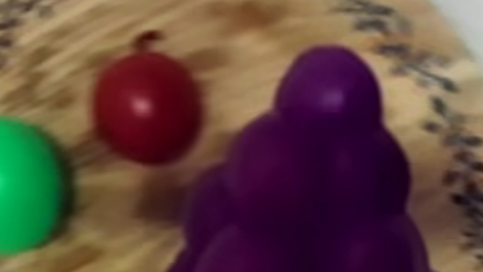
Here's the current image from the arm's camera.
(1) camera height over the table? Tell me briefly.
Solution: The camera is at 287 millimetres.
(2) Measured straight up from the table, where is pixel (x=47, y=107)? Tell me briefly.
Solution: It's 0 millimetres up.
